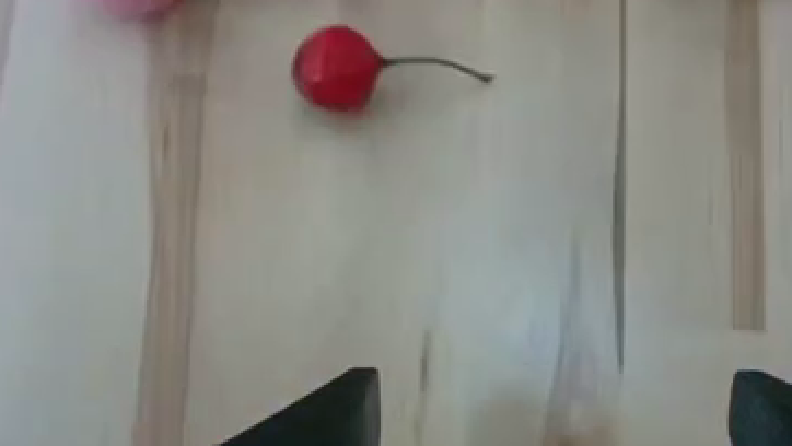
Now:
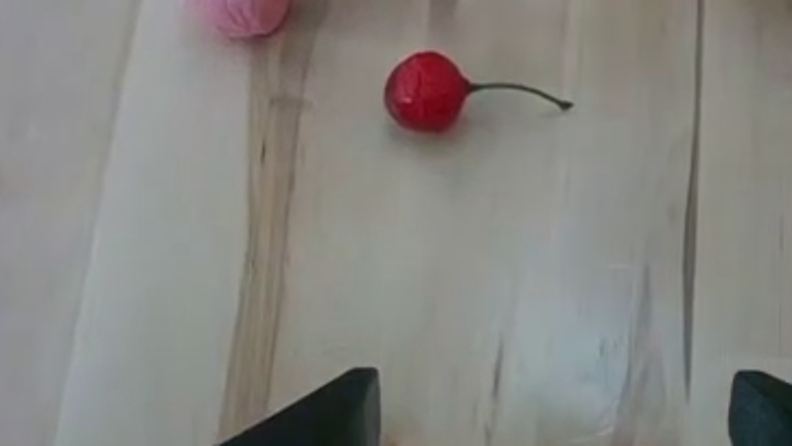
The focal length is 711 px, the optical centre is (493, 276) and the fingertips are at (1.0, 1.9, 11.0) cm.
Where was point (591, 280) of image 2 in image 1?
[520, 261]
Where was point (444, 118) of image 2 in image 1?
[357, 96]
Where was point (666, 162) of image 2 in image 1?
[593, 134]
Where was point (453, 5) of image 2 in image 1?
out of view
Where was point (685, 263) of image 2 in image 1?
[615, 238]
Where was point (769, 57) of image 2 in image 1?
[692, 23]
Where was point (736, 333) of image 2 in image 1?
[670, 309]
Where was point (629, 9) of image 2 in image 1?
out of view
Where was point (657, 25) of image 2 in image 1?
out of view
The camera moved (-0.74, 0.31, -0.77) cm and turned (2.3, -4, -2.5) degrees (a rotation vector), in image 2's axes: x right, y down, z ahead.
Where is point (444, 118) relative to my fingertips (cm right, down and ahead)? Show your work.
Match in image 1: (357, 96)
Lens distortion: small
With the camera's turn undone = (357, 96) rotated by (-2.3, 4, 2.5) degrees = (416, 123)
Shift in x = 416 - 444 = -28 px
Pixels from centre = 416 - 493 = -77 px
Depth = (focal length × move right - pixels from centre × move ahead) / shift = (711 × (-0.74) - (-77) × (-0.77)) / (-28) = (-526.14 - 59.29) / (-28) = -585.43 / (-28) = 20.9 cm
Right of the camera = (x - centre x) × depth / focal length = (444 - 493) × 20.9 / 711 = -1.4 cm
Down from the camera = (y - centre y) × depth / focal length = (118 - 276) × 20.9 / 711 = -4.6 cm
Offset = (right, down, depth) - fingertips = (-1.4, -4.6, 20.9) - (1.0, 1.9, 11.0) = (-2.4, -6.5, 9.9) cm
Is that point where the fingertips would close? no
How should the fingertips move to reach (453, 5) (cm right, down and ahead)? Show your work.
Match in image 1: out of view, so can't triangulate
Depth by eye ≈ 22.2 cm
Right of the camera = (x - centre x) × depth / focal length = (453 - 493) × 22.2 / 711 = -1.2 cm
Down from the camera = (y - centre y) × depth / focal length = (5 - 276) × 22.2 / 711 = -8.5 cm
Offset = (right, down, depth) - fingertips = (-1.2, -8.5, 22.2) - (1.0, 1.9, 11.0) = (-2.2, -10.4, 11.2) cm
Is that point where the fingertips would close? no
